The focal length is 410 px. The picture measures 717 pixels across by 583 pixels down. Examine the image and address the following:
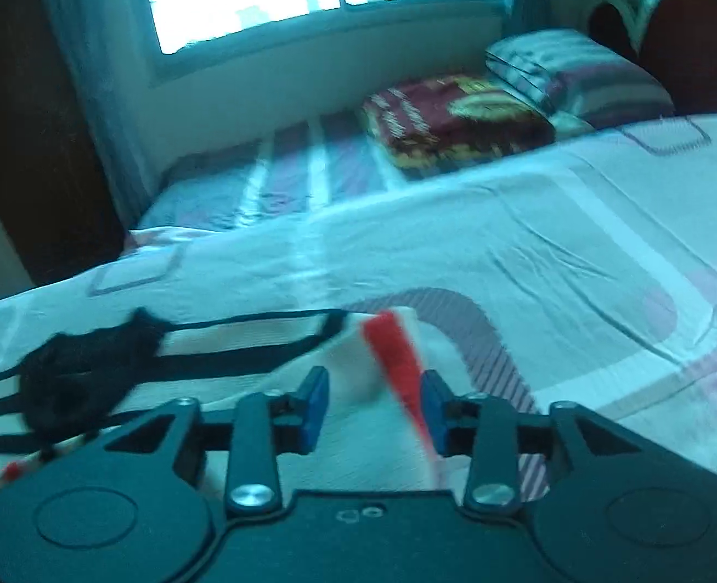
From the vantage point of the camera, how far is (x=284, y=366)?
0.212m

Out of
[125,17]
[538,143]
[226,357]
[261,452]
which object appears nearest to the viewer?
[261,452]

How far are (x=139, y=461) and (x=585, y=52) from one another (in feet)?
4.916

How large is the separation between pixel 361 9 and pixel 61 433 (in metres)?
1.775

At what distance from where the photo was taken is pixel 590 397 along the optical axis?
6.70 inches

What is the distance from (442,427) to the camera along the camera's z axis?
99mm

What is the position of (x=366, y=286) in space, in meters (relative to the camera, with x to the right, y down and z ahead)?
(0.005, -0.003, 0.272)

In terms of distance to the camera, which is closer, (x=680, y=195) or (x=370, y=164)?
(x=680, y=195)

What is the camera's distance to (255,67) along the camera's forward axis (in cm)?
147.9

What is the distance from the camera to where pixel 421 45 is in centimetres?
150.6

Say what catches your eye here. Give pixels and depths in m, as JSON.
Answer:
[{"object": "bedsheet", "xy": [577, 250], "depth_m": 0.252}, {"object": "folded blanket", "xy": [456, 121], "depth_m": 1.026}]

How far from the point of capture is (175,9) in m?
1.374

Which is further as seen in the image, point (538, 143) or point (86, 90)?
point (86, 90)

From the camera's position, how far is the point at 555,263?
9.72 inches

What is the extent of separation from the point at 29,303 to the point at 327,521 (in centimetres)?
48.0

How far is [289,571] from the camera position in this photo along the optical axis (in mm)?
43

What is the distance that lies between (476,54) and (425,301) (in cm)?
172.9

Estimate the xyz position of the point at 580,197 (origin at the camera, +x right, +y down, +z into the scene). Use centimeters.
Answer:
(18.2, -7.8, 29.6)
